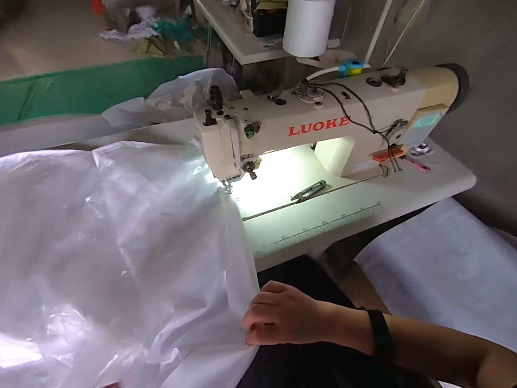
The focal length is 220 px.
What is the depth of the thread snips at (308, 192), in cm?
53.5
